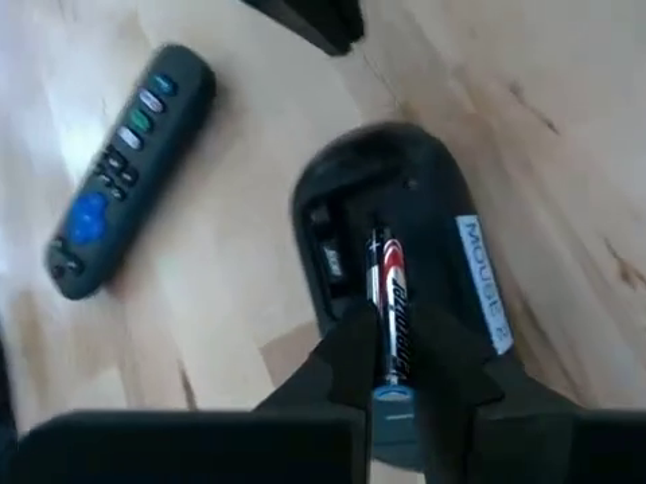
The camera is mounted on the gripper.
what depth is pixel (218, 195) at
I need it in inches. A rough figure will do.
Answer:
About 8 inches from the camera.
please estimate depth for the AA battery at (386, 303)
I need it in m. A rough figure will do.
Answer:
The camera is 0.10 meters from the AA battery at (386, 303).
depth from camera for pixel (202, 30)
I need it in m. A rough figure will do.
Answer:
The depth is 0.22 meters.
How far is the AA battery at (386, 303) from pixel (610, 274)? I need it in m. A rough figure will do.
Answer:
Somewhere around 0.08 meters.
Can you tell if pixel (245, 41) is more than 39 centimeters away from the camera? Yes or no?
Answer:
no
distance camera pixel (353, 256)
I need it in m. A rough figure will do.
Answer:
Approximately 0.13 meters.
